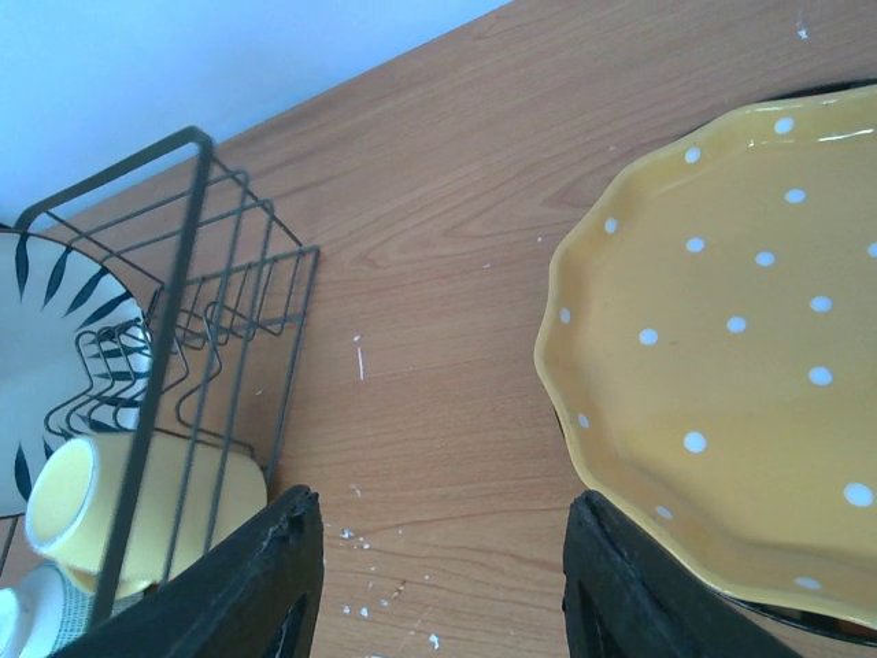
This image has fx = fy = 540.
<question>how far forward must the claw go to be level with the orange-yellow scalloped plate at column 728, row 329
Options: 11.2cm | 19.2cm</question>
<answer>11.2cm</answer>
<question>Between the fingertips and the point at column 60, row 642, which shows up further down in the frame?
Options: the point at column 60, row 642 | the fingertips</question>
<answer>the point at column 60, row 642</answer>
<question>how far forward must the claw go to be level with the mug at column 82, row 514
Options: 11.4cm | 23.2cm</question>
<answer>11.4cm</answer>
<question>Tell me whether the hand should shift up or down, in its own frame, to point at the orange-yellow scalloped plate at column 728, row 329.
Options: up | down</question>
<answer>down</answer>
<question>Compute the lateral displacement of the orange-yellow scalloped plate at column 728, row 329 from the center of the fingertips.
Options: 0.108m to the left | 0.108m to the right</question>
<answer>0.108m to the right</answer>
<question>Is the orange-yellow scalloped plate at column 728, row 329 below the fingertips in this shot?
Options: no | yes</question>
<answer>no</answer>
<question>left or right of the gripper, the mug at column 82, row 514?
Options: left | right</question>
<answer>left</answer>
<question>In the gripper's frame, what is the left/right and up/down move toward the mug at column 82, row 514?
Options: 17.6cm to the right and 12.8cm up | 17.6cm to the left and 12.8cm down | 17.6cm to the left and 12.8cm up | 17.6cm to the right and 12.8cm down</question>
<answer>17.6cm to the left and 12.8cm down</answer>
